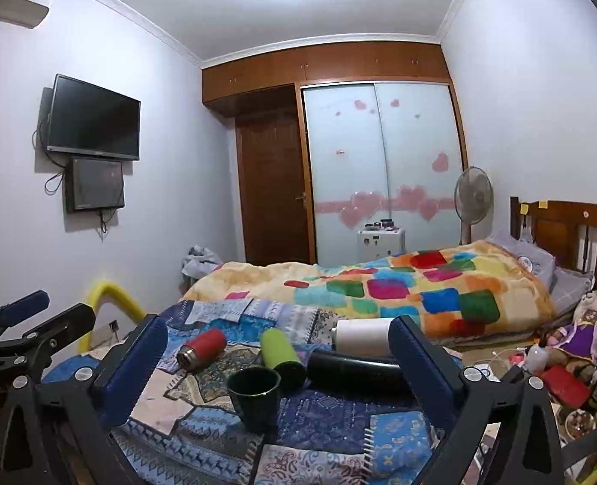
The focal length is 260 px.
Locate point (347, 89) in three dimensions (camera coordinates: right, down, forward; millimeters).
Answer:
(484, -1428, 2166)

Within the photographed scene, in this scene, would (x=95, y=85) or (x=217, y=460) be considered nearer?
(x=217, y=460)

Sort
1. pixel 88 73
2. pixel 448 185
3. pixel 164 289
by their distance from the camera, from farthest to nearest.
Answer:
1. pixel 448 185
2. pixel 164 289
3. pixel 88 73

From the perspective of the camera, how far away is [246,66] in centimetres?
225.4

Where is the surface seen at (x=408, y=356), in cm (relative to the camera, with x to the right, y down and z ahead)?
(4.4, 4.4, 9.0)

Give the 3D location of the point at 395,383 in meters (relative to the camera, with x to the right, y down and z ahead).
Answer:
(0.154, 0.214, 0.347)

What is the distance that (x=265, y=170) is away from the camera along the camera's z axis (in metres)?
3.04

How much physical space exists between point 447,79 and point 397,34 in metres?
0.67

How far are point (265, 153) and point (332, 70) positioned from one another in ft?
4.18

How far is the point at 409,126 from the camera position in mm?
2102

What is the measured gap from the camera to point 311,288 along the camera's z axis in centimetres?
94.5

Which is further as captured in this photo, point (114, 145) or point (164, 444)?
point (114, 145)

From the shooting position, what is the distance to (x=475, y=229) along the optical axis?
201.0 centimetres

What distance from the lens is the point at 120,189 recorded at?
4.227ft

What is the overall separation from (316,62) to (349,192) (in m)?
1.33

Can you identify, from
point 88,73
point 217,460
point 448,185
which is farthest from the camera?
point 448,185

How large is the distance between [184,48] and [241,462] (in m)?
2.89

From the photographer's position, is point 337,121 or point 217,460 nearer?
point 217,460

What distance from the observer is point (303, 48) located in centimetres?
212.5

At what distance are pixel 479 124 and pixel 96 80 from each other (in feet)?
9.12

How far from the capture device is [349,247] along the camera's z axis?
2382 millimetres

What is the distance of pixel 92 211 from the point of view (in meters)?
1.14

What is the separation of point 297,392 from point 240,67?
2.85 metres
